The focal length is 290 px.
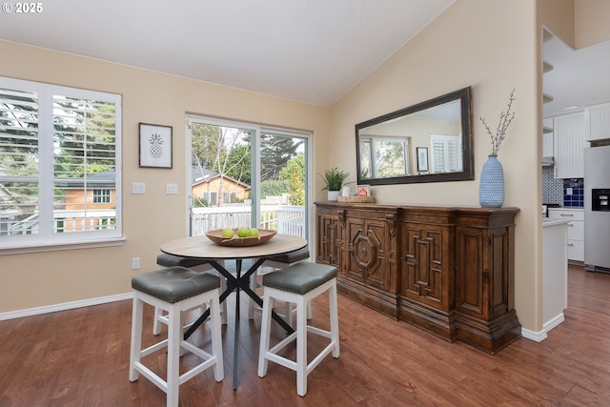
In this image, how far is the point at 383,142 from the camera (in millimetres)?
3414

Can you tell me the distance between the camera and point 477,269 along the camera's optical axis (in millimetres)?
2168

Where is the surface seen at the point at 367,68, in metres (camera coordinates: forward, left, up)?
(3.49, -0.76, 1.64)

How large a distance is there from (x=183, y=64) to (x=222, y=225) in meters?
1.87

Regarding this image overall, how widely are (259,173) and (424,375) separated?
2.87 metres

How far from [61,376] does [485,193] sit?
315cm

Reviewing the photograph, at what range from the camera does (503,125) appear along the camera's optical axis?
2.32 m

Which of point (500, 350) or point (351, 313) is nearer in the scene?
point (500, 350)

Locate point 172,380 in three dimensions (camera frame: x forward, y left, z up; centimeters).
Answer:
(147, 67, -90)

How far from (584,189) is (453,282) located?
3.51 metres

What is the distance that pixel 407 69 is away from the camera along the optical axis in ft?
10.2

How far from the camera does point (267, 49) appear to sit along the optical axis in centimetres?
298

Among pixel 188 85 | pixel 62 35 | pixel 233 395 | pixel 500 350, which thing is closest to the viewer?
pixel 233 395

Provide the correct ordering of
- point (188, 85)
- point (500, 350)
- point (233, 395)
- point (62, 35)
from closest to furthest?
point (233, 395)
point (500, 350)
point (62, 35)
point (188, 85)

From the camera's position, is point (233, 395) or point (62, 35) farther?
point (62, 35)

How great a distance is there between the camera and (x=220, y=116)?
11.5 ft

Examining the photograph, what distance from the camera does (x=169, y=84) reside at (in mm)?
3184

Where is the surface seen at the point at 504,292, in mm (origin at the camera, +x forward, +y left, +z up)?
(2252, -1564, -694)

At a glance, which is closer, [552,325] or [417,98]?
[552,325]

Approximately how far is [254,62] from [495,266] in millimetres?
3000

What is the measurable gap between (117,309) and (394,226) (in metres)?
2.77

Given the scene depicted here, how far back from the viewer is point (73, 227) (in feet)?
9.23

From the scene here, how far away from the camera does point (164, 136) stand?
124 inches
